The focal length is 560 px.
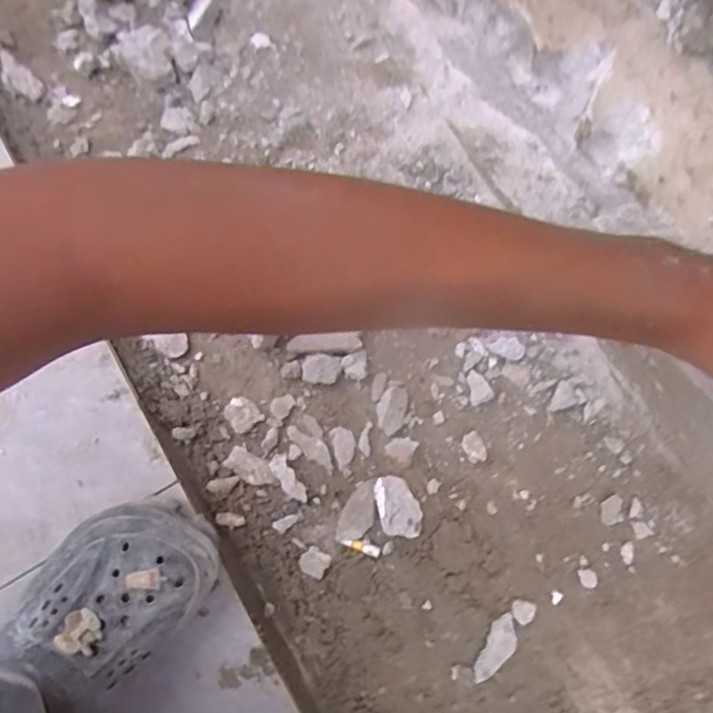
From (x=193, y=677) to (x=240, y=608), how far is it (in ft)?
0.192

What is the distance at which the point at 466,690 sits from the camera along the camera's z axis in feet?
1.454

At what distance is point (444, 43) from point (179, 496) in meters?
0.446

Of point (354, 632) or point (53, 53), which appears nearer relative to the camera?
point (354, 632)

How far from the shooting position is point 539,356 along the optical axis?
0.468 meters

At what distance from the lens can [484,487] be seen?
463 mm

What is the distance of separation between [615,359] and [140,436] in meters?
0.382

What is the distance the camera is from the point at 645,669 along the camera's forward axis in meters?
0.433

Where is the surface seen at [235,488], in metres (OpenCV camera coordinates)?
(-0.102, 0.112, 0.476)

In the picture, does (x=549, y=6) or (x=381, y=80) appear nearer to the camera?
(x=549, y=6)

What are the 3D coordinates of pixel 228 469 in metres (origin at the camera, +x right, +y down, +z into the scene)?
(-0.108, 0.096, 0.476)

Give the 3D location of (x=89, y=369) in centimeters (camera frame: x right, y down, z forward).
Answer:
(-21.9, 1.1, 46.1)

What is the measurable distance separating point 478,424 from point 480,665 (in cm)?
18.8

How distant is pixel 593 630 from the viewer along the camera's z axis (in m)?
0.441

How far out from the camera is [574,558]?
17.63 inches

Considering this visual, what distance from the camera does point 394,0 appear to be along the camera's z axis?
52.7 cm

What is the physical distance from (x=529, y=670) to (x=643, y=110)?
1.345 feet

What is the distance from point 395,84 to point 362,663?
0.505 metres

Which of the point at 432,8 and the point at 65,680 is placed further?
the point at 432,8

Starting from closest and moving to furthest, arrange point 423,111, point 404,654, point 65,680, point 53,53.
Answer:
point 65,680 < point 404,654 < point 423,111 < point 53,53

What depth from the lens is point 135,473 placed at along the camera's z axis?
45.1 cm

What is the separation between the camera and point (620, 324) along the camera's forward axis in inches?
9.26

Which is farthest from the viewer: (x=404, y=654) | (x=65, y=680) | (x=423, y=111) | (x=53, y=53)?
(x=53, y=53)
